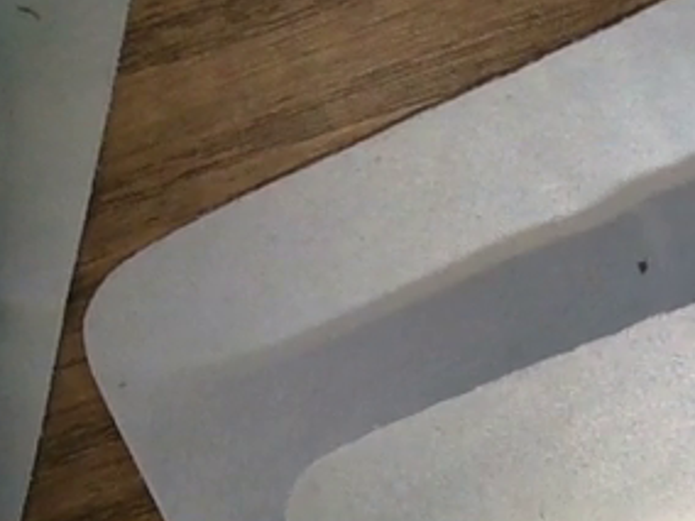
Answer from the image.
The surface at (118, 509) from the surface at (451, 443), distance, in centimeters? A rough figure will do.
4
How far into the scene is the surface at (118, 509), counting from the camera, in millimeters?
109
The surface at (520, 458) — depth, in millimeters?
108
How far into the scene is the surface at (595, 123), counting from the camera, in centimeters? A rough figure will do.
11
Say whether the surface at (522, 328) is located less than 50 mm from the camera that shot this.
No.
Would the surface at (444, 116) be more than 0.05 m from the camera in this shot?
Yes.
